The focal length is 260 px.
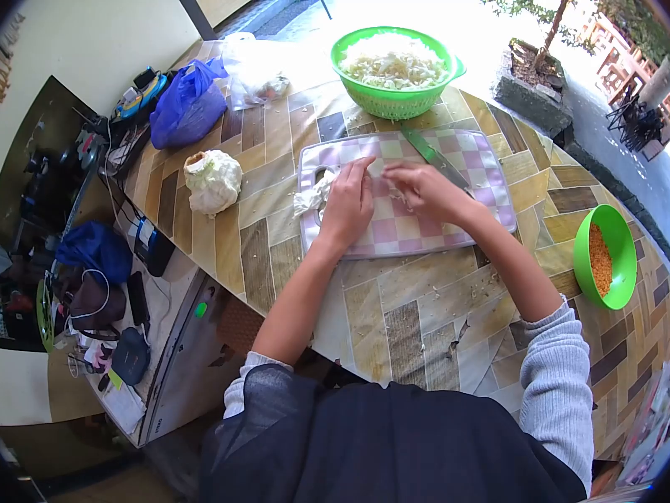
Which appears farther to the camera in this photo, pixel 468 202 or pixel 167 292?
pixel 167 292

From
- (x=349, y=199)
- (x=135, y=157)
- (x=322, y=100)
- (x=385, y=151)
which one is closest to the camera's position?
(x=349, y=199)

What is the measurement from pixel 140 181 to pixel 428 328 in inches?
28.34

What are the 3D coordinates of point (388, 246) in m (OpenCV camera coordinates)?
(0.080, -0.008, 0.379)

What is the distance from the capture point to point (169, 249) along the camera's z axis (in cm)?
64.4

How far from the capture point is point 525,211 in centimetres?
37.0

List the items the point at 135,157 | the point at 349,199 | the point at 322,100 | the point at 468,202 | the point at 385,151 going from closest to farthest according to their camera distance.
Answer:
the point at 468,202
the point at 349,199
the point at 385,151
the point at 322,100
the point at 135,157

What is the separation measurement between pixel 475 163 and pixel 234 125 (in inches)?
19.57

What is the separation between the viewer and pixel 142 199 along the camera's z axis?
1.608 ft

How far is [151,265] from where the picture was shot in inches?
23.55

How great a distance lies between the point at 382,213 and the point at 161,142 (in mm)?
486

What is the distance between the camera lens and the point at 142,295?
0.64 meters

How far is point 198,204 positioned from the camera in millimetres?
397

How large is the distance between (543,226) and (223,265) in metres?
0.59

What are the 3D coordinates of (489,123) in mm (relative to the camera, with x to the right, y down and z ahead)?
(321, -265, 416)

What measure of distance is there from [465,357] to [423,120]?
429 millimetres

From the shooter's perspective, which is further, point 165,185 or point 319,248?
point 165,185

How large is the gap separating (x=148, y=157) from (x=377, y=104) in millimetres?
585

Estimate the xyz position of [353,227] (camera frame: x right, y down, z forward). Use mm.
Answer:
(25, -32, 348)

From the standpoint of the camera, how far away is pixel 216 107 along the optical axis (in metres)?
0.47

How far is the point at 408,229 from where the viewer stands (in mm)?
377

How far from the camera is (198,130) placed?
0.47 m

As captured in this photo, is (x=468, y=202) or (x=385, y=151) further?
(x=385, y=151)
